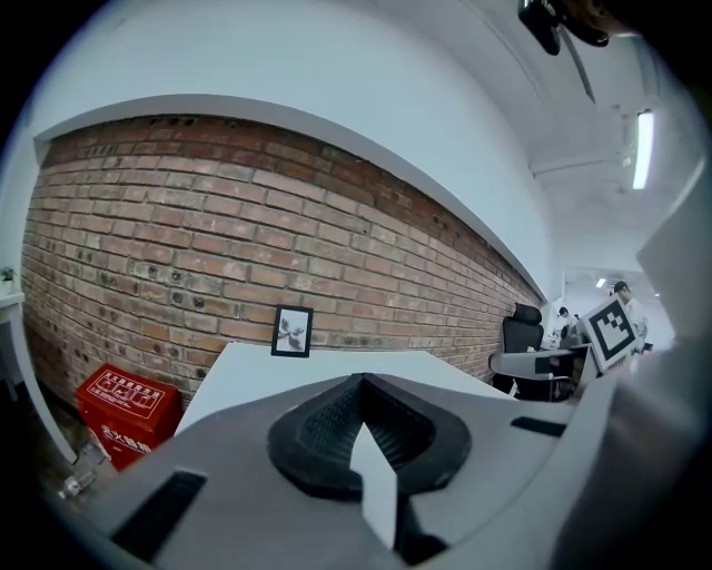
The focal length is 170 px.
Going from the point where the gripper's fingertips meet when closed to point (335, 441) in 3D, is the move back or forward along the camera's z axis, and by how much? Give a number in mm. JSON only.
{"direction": "back", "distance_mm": 40}

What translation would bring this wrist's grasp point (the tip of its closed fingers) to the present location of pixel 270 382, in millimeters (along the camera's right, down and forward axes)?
(-201, 161, 210)

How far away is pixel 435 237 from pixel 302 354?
726 millimetres

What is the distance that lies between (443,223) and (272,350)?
0.877 m

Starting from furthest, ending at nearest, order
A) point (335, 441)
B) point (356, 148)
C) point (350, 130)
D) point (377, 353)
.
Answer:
point (377, 353), point (356, 148), point (350, 130), point (335, 441)

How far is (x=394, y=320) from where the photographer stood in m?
0.663

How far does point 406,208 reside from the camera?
64.1cm

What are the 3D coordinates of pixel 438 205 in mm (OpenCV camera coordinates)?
(392, -391, 715)

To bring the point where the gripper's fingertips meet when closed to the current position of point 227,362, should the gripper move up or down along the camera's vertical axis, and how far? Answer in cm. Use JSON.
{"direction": "down", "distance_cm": 13.2}

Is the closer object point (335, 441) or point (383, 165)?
point (335, 441)

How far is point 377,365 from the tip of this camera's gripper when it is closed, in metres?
0.467

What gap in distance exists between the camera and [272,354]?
16.70 inches

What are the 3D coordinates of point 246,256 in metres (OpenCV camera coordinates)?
(-0.323, -0.087, 0.432)

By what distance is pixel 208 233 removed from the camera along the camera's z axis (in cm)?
37.8

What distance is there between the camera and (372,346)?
631 millimetres

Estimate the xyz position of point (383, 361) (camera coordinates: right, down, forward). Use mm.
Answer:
(92, 266, 564)

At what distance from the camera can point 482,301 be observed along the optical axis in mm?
953

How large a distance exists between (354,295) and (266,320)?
0.976ft

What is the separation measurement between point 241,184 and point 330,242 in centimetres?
33.5

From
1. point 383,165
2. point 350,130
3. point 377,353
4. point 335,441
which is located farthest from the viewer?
point 377,353

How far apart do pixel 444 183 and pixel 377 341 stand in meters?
0.667

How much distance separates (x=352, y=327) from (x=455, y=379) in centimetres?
41.2

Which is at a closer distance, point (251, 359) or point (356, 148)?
point (251, 359)

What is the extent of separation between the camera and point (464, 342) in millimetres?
907

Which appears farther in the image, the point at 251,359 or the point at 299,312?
the point at 299,312

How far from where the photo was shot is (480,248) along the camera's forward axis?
0.892 m

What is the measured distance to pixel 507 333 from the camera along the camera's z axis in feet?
3.588
